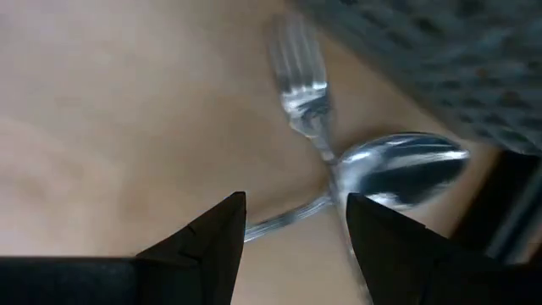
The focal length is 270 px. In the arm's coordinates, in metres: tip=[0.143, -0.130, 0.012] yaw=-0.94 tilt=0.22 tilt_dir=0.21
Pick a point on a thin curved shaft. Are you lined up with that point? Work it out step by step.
Thin curved shaft: at (257, 230)
Where the gripper would land: (289, 184)
Error right in the picture ~ -0.015 m
Error up in the picture ~ -0.022 m
Picture right, in the arm's axes = (cos(yaw), sin(yaw)) = (cos(-0.94), sin(-0.94)) = (0.590, -0.808)
Picture up, in the arm's axes = (-sin(yaw), cos(yaw)) = (0.808, 0.590)
Move = error right * picture right + error up * picture up = -0.015 * (0.590, -0.808) + (-0.022) * (0.808, 0.590) = (-0.027, -0.001) m
New position = tip + move = (0.143, -0.130) + (-0.027, -0.001) = (0.116, -0.131) m
Distance to move = sqrt((-0.027)**2 + (-0.001)**2) = 0.027 m
Lined up (within 0.02 m)? 0.027 >= 0.02, so no
